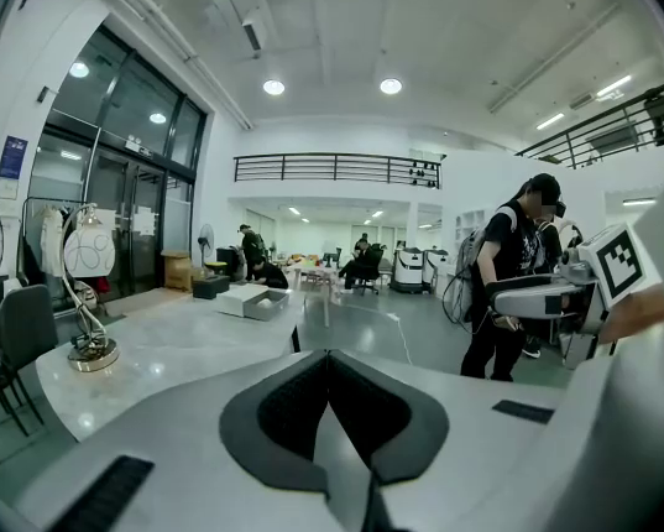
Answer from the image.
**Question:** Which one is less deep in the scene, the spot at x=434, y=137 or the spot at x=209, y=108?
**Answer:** spot at x=209, y=108

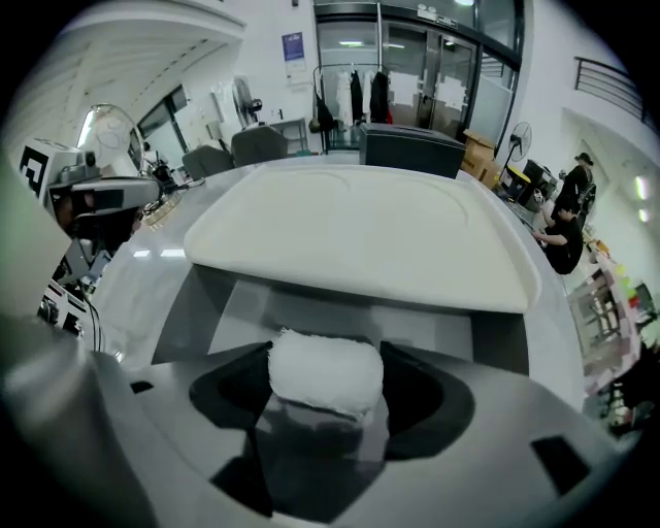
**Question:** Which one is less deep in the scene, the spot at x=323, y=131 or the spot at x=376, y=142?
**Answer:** spot at x=376, y=142

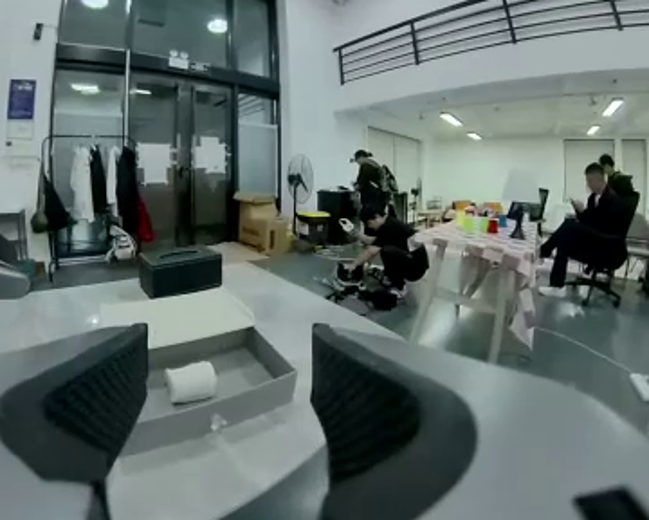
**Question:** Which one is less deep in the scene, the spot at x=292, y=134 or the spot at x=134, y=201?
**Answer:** spot at x=134, y=201

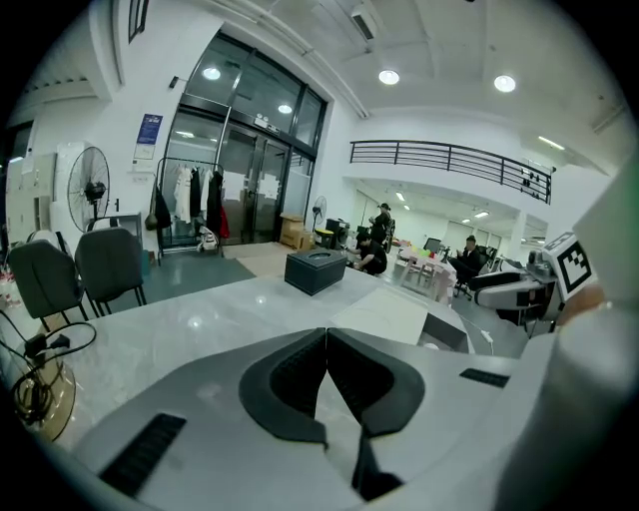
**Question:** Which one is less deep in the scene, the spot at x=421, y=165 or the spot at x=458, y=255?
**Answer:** spot at x=458, y=255

